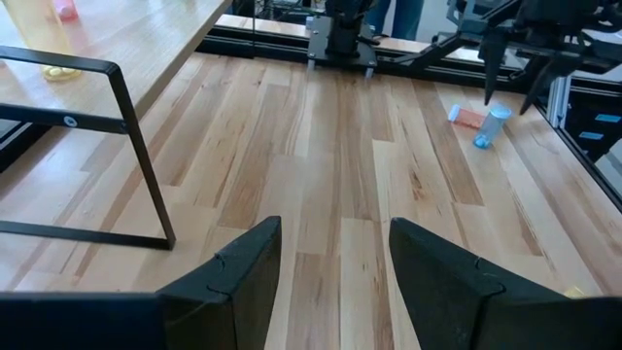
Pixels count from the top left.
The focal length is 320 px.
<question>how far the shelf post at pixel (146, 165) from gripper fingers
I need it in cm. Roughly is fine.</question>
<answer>17 centimeters</answer>
